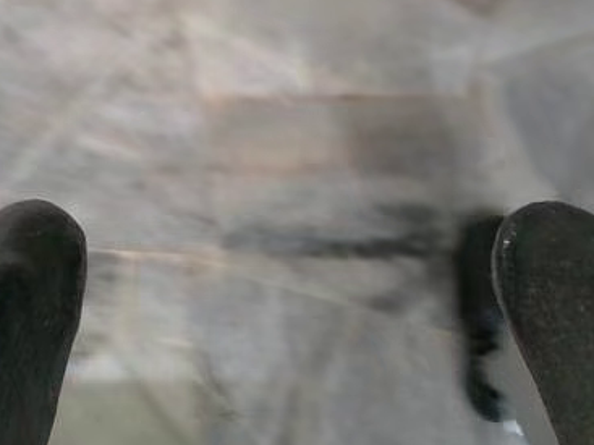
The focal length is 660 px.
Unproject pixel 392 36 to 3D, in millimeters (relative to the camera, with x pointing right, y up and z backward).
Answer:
(95, 187, -659)

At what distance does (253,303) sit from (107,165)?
0.215 metres

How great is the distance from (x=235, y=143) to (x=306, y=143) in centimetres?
7.4

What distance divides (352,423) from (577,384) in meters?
0.637

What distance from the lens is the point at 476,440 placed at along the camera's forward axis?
26.73 inches

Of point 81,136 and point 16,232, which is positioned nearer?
point 16,232

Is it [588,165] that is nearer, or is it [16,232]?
[16,232]

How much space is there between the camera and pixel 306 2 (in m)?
0.664

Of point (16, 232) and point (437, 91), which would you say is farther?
point (437, 91)

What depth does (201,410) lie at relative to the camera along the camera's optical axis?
2.332ft

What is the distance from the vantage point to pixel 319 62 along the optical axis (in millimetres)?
668

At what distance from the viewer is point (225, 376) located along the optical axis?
27.70 inches

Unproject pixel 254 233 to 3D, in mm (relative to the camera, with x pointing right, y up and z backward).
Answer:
(-45, -11, -687)

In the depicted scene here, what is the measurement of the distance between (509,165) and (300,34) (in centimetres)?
24.5

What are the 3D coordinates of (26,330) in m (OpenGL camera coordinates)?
(-0.031, -0.012, -0.074)

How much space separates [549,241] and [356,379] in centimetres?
61.8

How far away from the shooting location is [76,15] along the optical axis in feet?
2.265

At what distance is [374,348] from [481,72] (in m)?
0.296

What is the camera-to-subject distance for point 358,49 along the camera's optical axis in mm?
663

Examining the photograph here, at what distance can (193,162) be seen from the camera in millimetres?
688

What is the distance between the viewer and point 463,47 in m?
0.654
